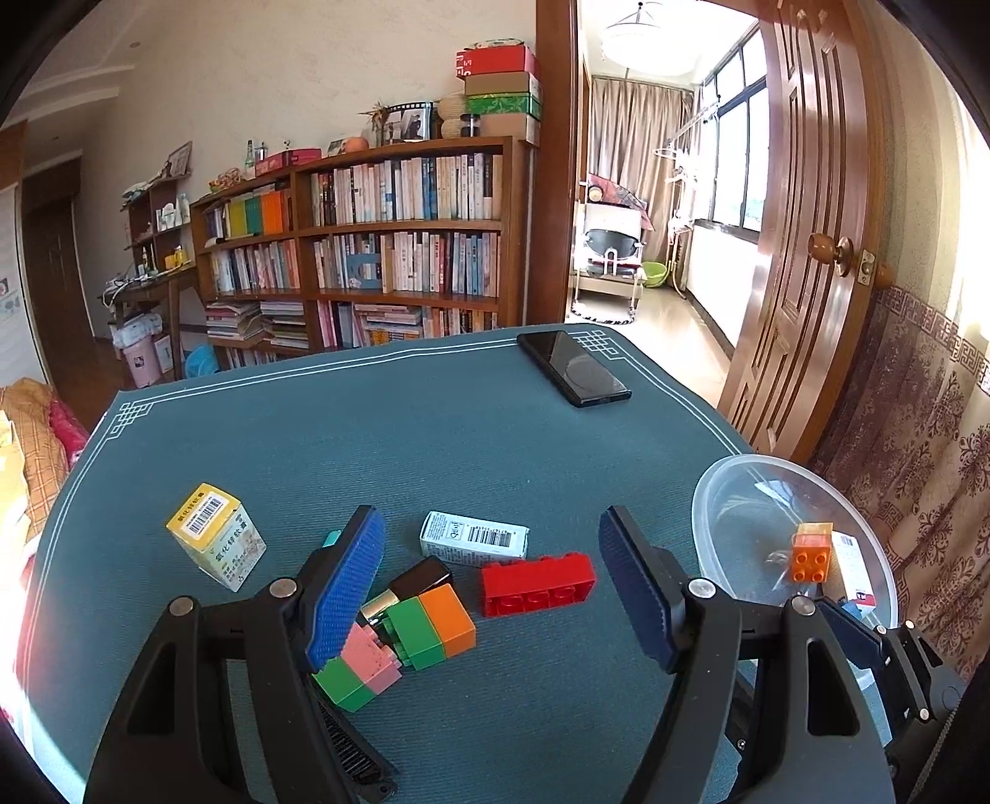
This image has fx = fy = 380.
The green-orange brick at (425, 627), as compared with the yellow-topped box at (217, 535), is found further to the right in the image.
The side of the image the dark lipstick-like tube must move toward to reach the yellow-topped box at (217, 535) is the left.
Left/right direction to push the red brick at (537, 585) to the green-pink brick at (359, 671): left.
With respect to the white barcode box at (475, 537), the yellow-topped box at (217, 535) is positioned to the left in the frame.
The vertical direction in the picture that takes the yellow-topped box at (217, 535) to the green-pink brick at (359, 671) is down.
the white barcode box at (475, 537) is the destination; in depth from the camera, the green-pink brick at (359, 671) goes farther
